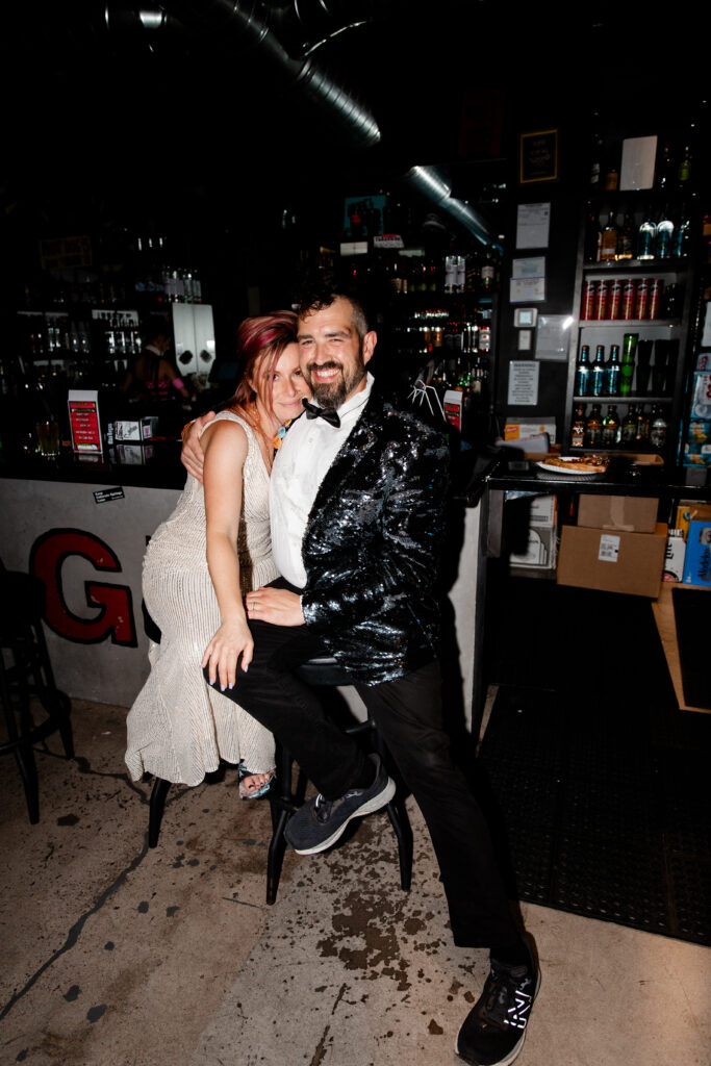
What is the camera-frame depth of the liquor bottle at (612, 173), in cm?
442.2
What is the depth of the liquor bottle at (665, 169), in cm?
434.0
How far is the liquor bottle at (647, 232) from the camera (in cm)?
436.3
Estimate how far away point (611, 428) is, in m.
4.764
